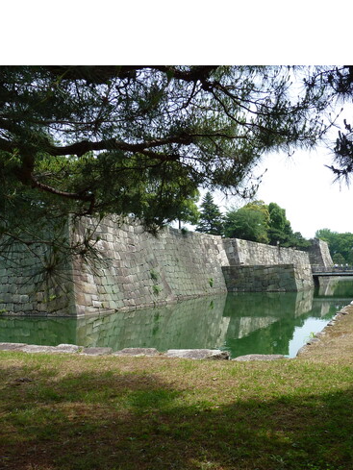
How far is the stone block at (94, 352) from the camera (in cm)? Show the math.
Endpoints: (81, 351), (112, 351)
Real size ≈ 31.5 cm
Size in the image = 112 − 81 = 31 px
Focal length ≈ 430 px
Distance = focal length × real size ÷ size in the image = 430 × 31.5 ÷ 31 = 436.9 cm
